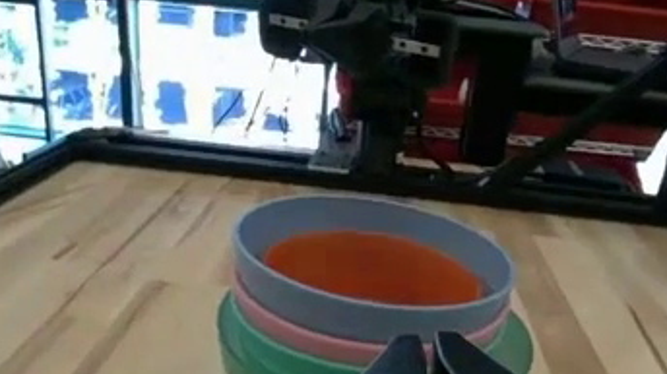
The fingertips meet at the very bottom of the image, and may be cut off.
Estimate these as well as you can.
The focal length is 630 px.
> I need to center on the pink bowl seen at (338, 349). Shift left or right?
Left
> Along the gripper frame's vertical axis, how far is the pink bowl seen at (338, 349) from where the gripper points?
Down: 6.3 centimetres
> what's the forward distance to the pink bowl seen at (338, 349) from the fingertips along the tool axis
Roughly 12.5 centimetres
